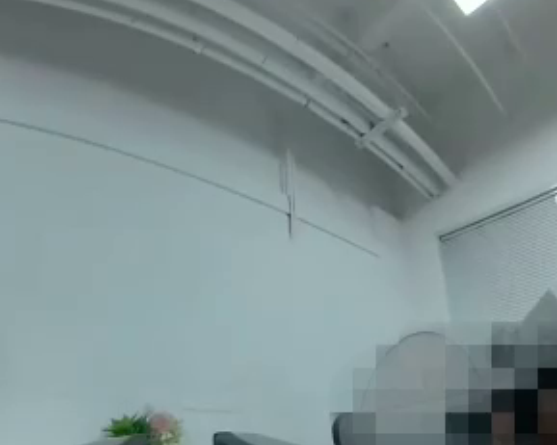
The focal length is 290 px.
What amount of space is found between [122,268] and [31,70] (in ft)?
3.898

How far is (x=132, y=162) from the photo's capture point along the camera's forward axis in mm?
1239

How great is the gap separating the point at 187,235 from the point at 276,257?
0.501 metres

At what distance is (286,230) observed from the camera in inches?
66.41

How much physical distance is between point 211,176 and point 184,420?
116.5cm

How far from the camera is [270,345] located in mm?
1283

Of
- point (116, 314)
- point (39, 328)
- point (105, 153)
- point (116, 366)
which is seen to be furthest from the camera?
point (105, 153)

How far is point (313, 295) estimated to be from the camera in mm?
1605

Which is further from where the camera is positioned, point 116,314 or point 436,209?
point 436,209

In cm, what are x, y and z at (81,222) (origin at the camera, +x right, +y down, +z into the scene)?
(-74.3, -3.2, 96.3)

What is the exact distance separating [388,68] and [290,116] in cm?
81.8

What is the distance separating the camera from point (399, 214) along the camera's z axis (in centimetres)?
276.5

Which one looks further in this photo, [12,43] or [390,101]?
[390,101]

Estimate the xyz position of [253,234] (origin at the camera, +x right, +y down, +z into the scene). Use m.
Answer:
(-0.124, 0.057, 1.512)

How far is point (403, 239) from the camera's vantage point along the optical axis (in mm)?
2629

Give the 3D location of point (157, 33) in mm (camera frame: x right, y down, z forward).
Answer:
(-518, -965, 1297)

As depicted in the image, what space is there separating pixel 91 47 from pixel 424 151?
2236 mm

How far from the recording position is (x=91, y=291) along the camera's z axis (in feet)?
2.865

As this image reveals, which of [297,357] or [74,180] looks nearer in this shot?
[74,180]

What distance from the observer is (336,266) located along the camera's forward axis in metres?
1.842

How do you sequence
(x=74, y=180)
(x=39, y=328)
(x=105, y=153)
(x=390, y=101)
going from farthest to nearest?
(x=390, y=101) → (x=105, y=153) → (x=74, y=180) → (x=39, y=328)

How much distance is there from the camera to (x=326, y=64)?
159.2cm

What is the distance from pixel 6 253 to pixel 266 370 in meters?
1.186
